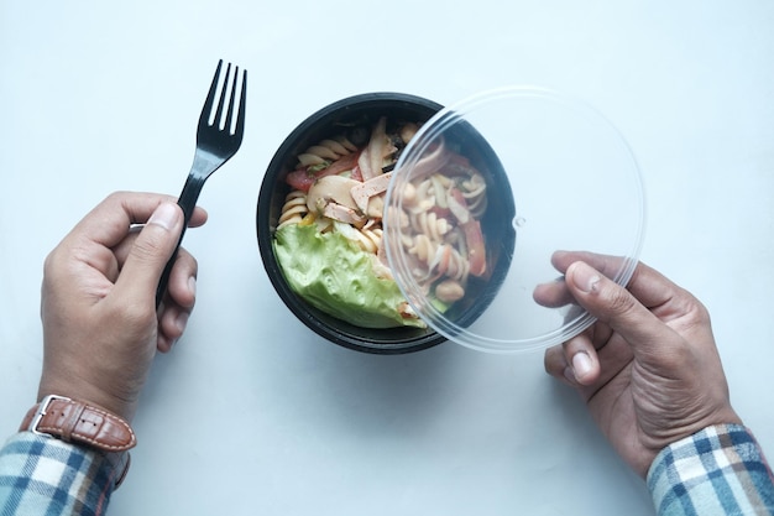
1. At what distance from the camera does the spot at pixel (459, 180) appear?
0.704 meters
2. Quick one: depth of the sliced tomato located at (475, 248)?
0.699 meters
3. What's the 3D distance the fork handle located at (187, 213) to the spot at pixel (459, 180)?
0.168 meters
